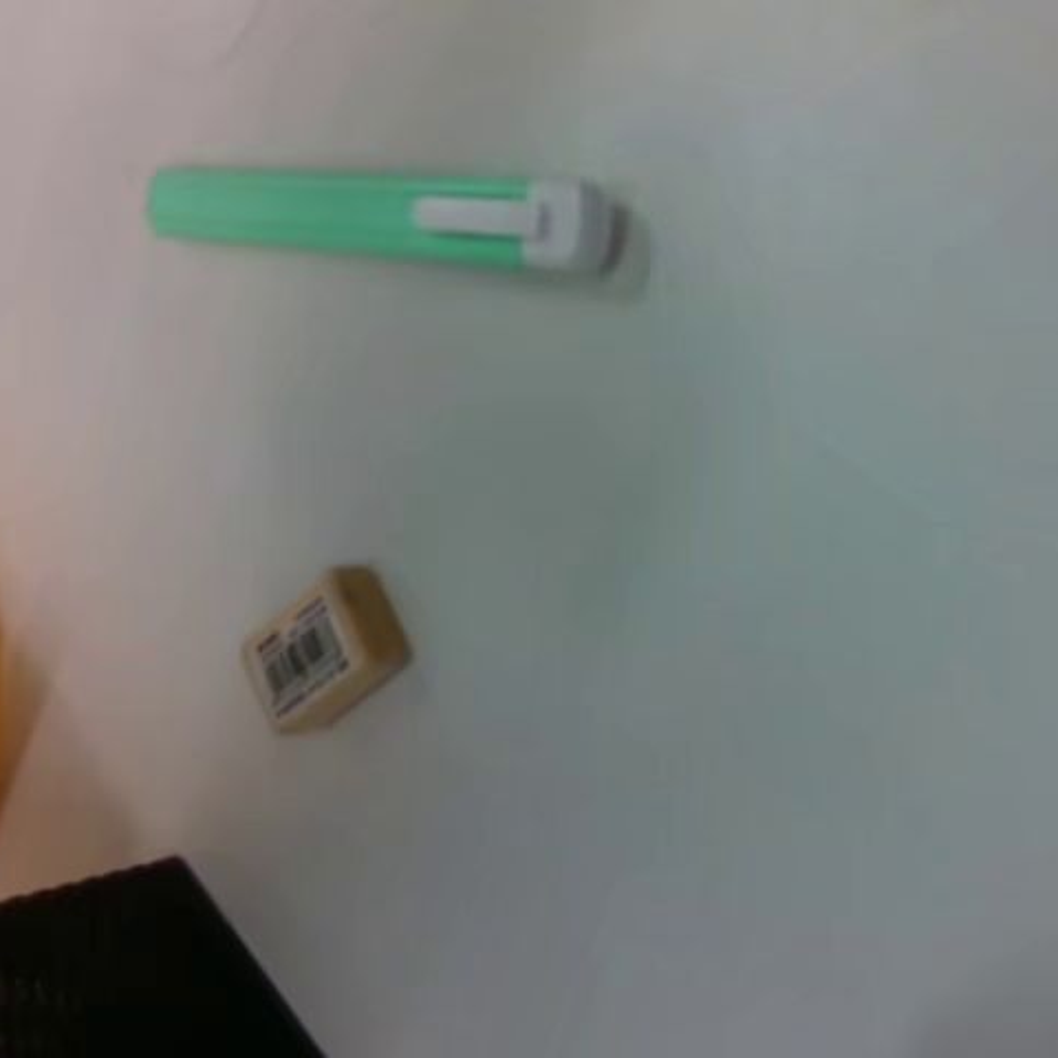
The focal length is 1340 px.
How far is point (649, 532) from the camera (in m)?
0.23
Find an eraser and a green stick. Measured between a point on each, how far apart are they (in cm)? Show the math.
Eraser: at (329, 649), depth ≈ 26.1 cm
Green stick: at (375, 214), depth ≈ 25.2 cm
Offset in the image plane ≈ 8.3 cm
Depth offset = 26.1 - 25.2 = 0.9 cm
Total distance = √(offset in the image plane² + depth offset²) = √(8.3² + 0.9²) = 8.3 cm
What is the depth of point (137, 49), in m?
0.31
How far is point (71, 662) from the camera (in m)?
0.33
